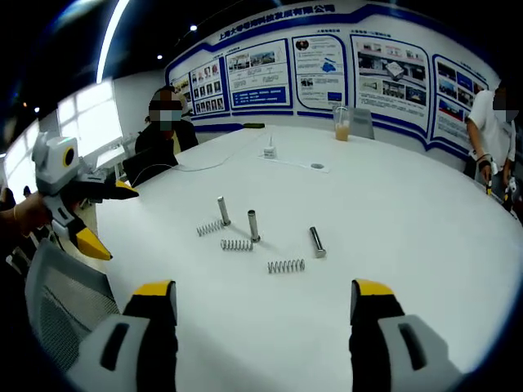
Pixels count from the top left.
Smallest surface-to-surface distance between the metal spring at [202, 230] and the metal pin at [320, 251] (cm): 15.9
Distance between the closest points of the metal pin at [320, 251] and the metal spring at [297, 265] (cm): 2.2
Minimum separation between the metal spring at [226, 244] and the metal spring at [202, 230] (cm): 4.4
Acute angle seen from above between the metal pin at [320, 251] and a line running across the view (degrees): 85
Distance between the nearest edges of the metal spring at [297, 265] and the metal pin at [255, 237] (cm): 5.2
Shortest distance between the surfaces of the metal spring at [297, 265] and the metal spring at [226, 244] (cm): 4.2
